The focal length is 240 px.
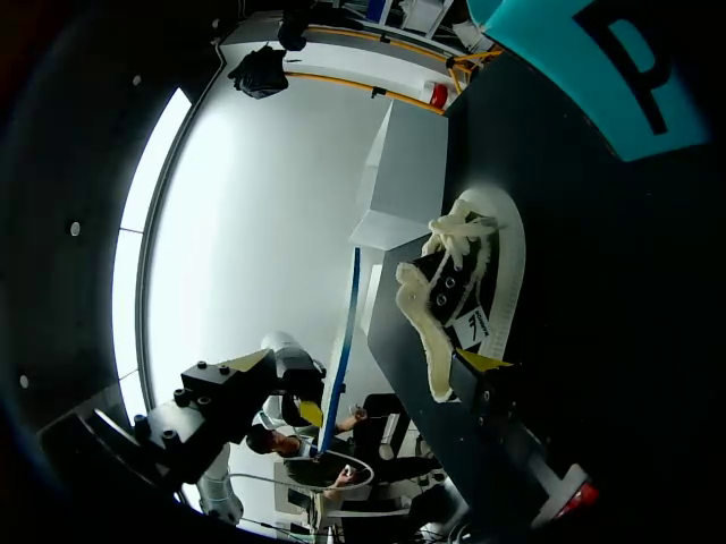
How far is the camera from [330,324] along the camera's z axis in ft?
5.41

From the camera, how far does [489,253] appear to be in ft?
0.70

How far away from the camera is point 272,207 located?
1543 millimetres

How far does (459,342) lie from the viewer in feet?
0.69

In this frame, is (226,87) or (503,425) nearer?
(503,425)

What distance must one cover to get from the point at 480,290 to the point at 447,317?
4.4 centimetres

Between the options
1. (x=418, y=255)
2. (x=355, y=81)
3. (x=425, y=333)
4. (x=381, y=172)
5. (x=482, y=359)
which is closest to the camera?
(x=482, y=359)

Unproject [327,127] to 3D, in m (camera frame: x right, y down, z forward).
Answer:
(-0.289, -1.080, 1.561)

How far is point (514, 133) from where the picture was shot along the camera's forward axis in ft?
0.78

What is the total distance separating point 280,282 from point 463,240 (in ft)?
4.96

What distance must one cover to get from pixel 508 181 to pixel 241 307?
170.5cm

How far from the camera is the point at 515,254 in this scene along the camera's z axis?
0.682 ft

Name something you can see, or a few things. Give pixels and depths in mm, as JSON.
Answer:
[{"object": "shoe", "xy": [459, 285], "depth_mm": 214}]

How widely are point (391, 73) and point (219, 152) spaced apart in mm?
1642

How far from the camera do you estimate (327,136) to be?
1568mm

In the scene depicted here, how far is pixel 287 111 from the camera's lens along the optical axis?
59.39 inches

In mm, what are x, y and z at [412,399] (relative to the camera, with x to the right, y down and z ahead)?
(86, 237, 387)

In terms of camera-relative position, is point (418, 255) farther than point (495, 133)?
Yes
